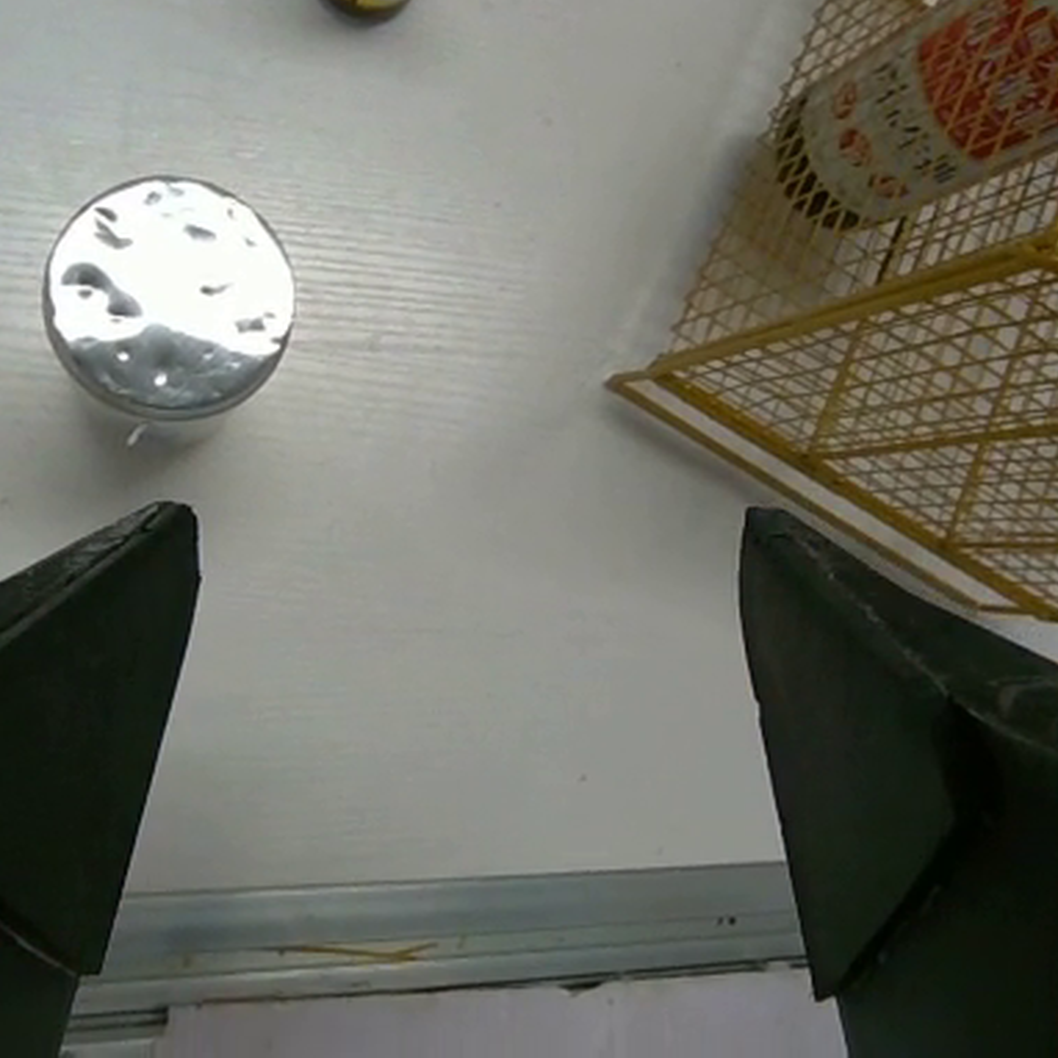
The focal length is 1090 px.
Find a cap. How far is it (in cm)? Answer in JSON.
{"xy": [170, 283], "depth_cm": 25.4}
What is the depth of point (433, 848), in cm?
41.0
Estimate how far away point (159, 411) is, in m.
0.25
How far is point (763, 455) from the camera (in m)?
0.47
